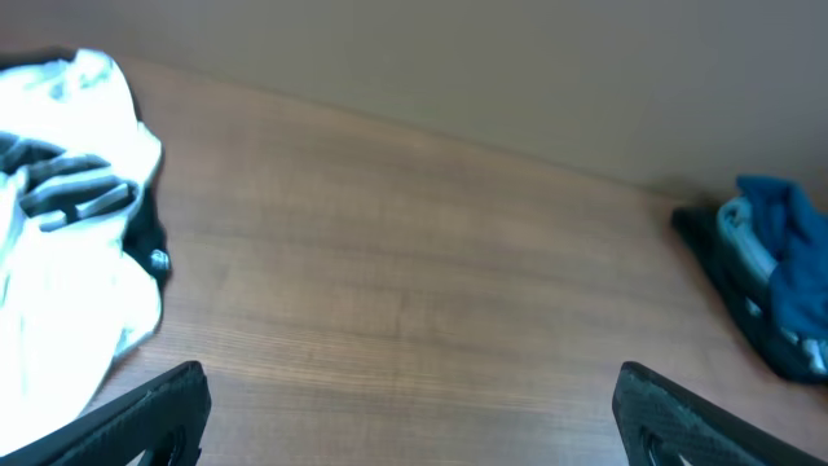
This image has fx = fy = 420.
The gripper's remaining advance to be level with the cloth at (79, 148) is 29.9 cm.
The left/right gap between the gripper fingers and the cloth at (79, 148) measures 30.2 cm left.
